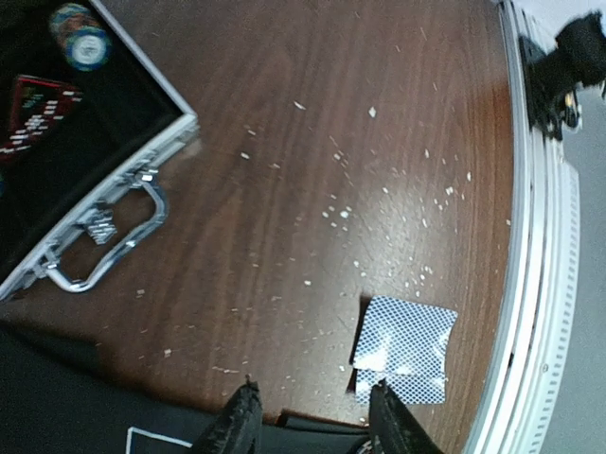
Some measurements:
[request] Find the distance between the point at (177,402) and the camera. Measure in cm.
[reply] I'd say 19.8 cm.
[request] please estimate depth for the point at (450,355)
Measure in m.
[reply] 0.255 m from the camera.
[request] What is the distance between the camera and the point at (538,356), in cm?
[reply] Maybe 27.9 cm.
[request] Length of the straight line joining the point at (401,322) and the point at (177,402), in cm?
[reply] I get 18.5 cm.
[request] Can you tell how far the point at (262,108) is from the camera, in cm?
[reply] It's about 25.0 cm away.
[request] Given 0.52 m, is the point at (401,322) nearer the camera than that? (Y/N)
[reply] Y
